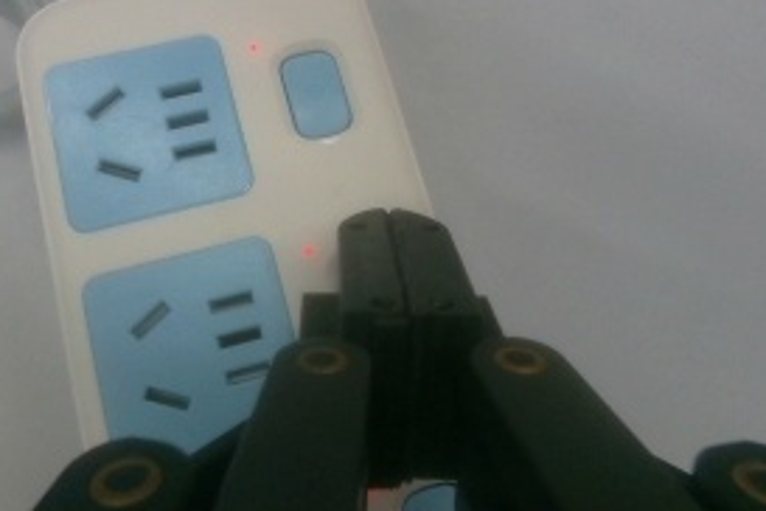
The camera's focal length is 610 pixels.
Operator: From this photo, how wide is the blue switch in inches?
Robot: 0.5
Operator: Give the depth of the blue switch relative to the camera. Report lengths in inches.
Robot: 4.7
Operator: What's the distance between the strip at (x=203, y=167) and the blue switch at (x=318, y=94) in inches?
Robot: 1.0
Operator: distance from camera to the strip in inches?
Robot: 4.5
